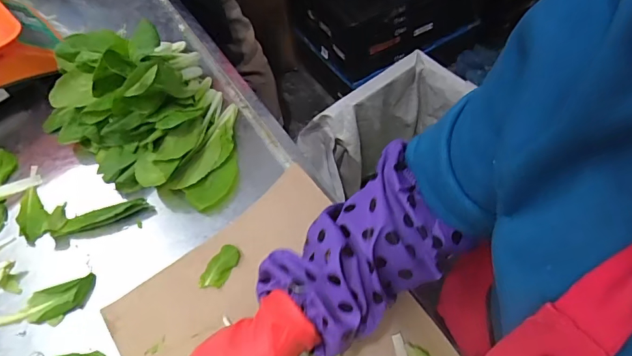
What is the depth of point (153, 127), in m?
0.52
